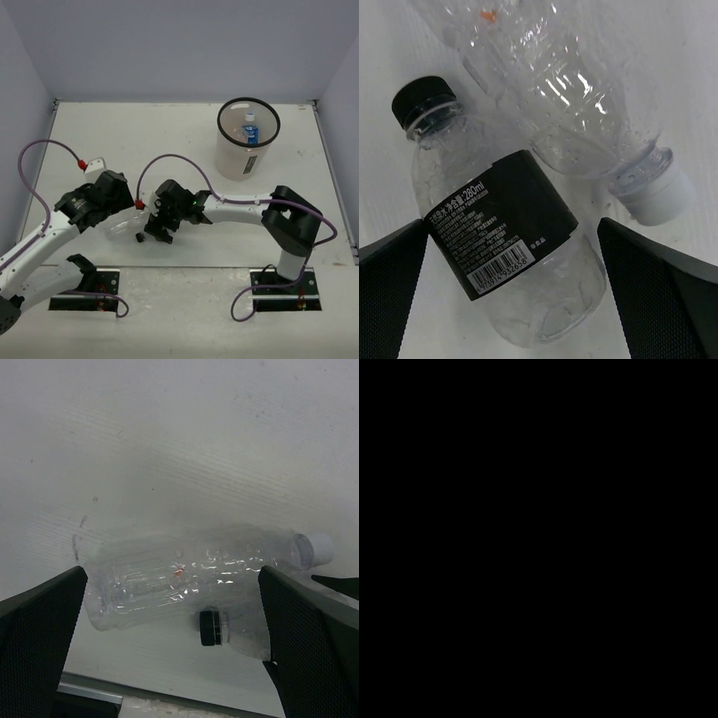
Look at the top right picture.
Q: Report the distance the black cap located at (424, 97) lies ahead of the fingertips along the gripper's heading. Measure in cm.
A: About 4.0 cm along the axis.
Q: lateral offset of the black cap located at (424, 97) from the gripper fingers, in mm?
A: Best guess: 42 mm to the left.
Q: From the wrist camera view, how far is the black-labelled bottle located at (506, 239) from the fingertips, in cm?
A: About 3.3 cm straight-line.
